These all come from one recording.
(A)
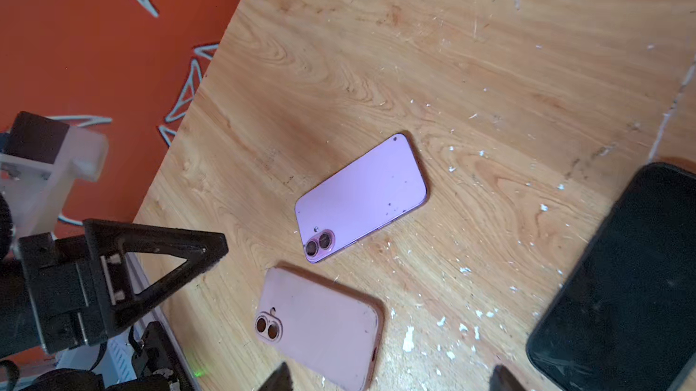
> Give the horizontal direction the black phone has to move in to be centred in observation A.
left
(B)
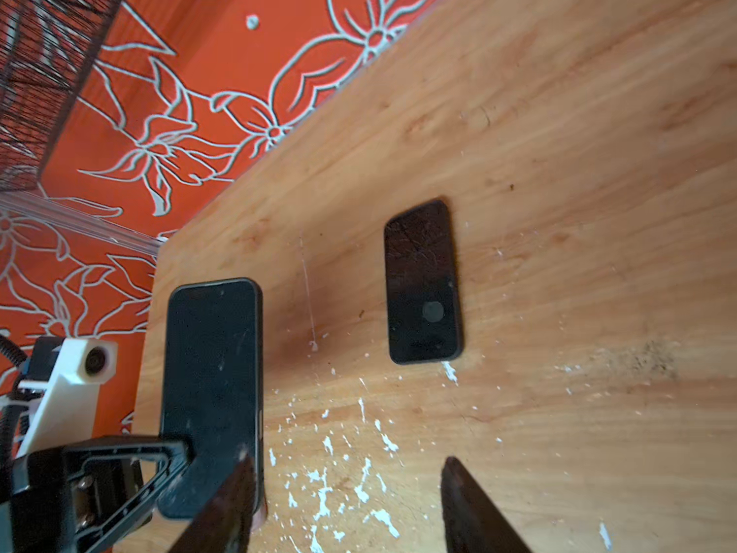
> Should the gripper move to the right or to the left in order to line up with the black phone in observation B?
left
